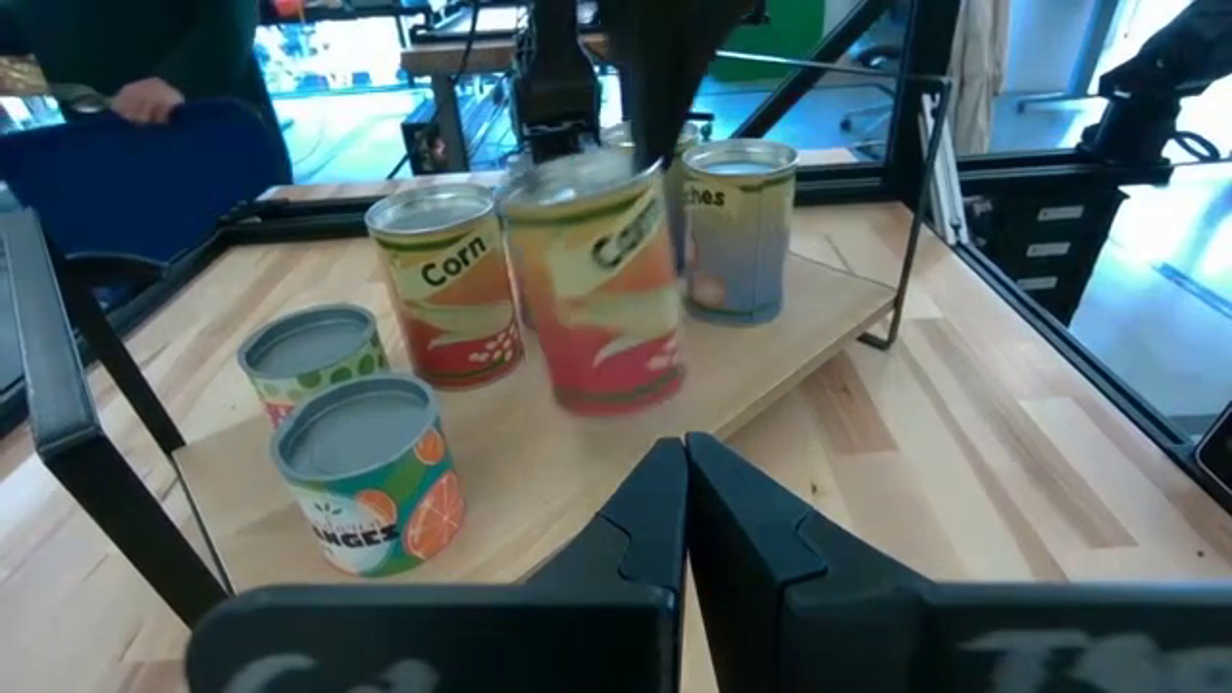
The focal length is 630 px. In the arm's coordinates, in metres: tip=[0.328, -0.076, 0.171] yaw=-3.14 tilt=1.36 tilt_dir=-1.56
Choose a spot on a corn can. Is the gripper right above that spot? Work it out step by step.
Corn can: pixel (447, 289)
Spot straight below the gripper: below the image
Offset right in the image ≈ -0.103 m
Offset up in the image ≈ 0.206 m
Image right, in the arm's axes = (cos(yaw), sin(yaw)) = (cos(-3.14), sin(-3.14)) = (-1.000, -0.002)
Image up, in the arm's axes = (-sin(yaw), cos(yaw)) = (0.002, -1.000)
Move = offset right × image right + offset up × image up = -0.103 × (-1.000, -0.002) + 0.206 × (0.002, -1.000) = (0.103, -0.206) m
New position = tip + move = (0.328, -0.076) + (0.103, -0.206) = (0.431, -0.282) m
Distance to move = √(0.103² + (-0.206)²) = 0.230 m
Lined up (within 0.02 m)? 0.230 ≥ 0.02, so no
